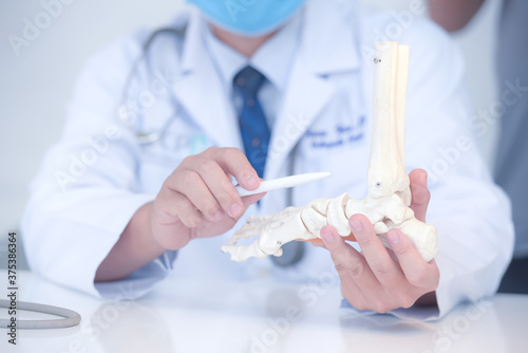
Prompt: what depth is the skeleton foot model at column 380, row 180 at
[inches] No need to be exact.
Response: 37 in

Prompt: Could you estimate how far the white pen is from the camera in inches? No need to be exact.
Response: 38 in

Prompt: How far into the scene is the point at column 380, row 257, counting from the camera in inches? No need to be exact.
Response: 37 in

Prompt: Say the depth of the point at column 64, row 219. [inches] No need to be exact.
Response: 49 in

Prompt: Tell me the distance from the viewpoint to the point at column 342, row 207. [inches] No need to be exact.
Response: 38 in

Prompt: i need the depth for the point at column 444, row 70
[inches] No need to be exact.
Response: 54 in

Prompt: How far apart, point to point, are the white pen at column 283, row 183 and the skeleton foot model at column 380, row 180 in inches? No need to be exact.
Response: 4 in

